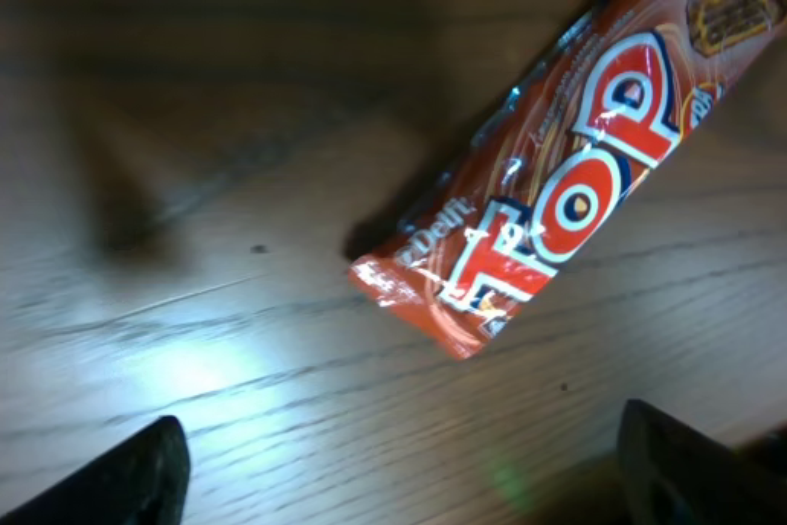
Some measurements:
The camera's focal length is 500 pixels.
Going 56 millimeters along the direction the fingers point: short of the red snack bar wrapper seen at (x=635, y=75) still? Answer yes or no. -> Yes
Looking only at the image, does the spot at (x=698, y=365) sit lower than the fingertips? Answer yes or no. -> No.
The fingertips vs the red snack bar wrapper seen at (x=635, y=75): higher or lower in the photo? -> In the photo, the fingertips appear lower than the red snack bar wrapper seen at (x=635, y=75).
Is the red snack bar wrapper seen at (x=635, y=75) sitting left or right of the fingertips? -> Hmm, right.
